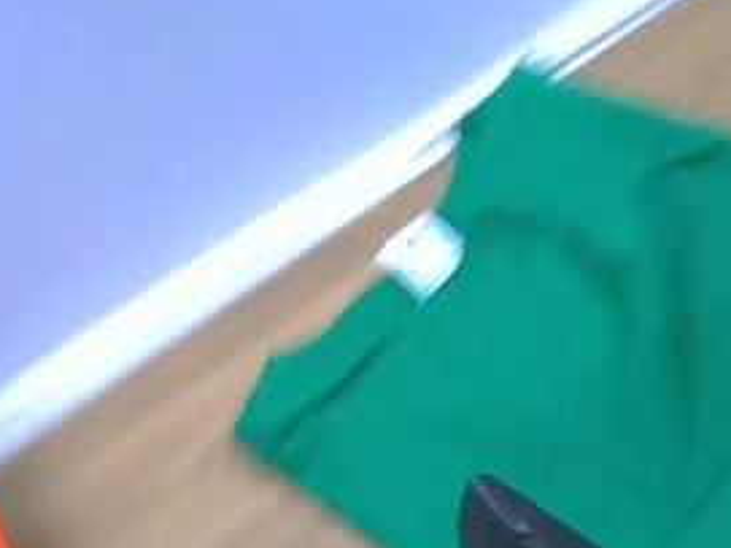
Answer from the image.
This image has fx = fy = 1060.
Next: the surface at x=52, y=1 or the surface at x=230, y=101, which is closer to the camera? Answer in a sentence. The surface at x=52, y=1 is closer.
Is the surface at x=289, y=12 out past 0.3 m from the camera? yes
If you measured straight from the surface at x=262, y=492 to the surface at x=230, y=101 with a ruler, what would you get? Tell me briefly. Looks like 0.184 m.
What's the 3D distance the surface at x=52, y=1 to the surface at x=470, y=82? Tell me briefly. Roughly 0.228 m.
